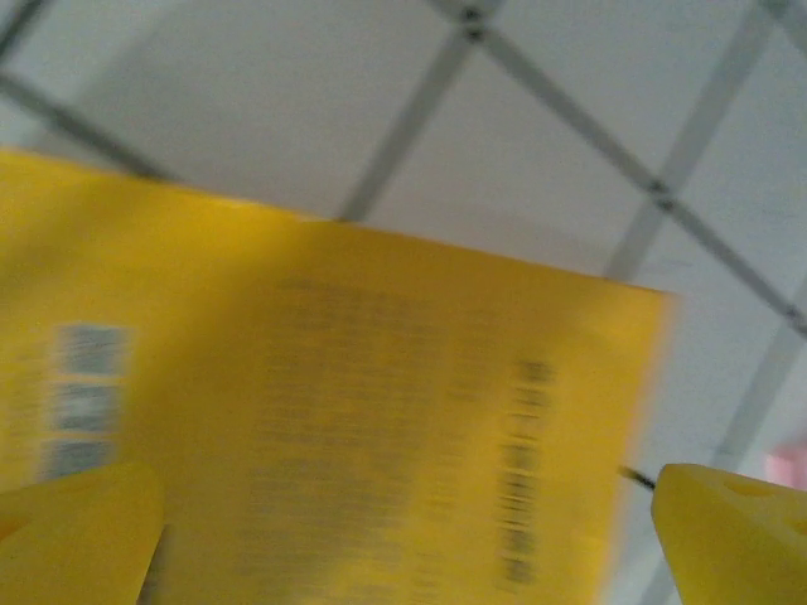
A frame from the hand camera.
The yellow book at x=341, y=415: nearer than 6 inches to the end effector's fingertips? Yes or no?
Yes.

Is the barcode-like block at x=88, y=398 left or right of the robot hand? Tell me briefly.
Left, as far as I can tell.

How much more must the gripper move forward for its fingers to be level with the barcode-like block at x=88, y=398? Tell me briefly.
I'd say 1.3 inches.

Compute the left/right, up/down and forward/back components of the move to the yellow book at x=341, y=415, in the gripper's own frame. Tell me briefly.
It's 0.8 inches left, 0.9 inches down and 2.0 inches forward.

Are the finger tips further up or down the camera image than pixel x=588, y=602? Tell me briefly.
In the camera image, the finger tips appear further up.

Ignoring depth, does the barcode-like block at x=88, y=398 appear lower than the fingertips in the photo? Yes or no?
No.

